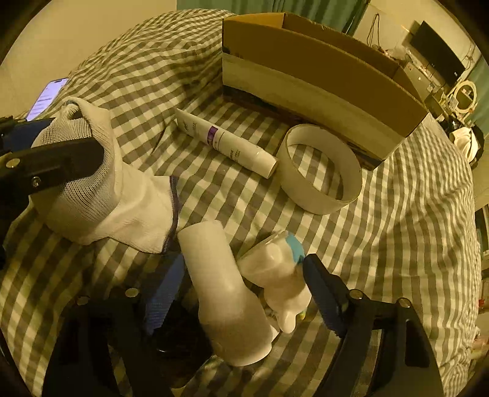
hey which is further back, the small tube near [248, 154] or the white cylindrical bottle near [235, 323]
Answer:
small tube
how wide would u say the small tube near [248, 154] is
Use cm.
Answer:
2.0
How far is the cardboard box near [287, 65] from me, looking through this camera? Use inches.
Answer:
5.3
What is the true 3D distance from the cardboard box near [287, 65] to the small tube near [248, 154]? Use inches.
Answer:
3.9
